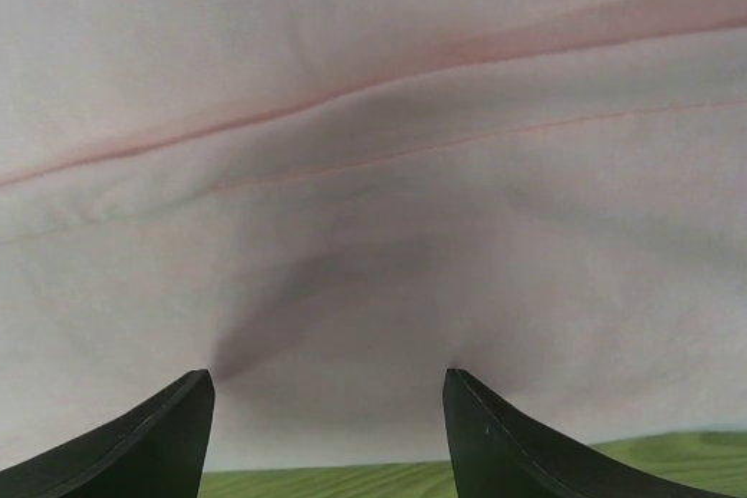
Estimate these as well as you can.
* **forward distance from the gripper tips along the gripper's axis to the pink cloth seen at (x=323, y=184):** 1 in
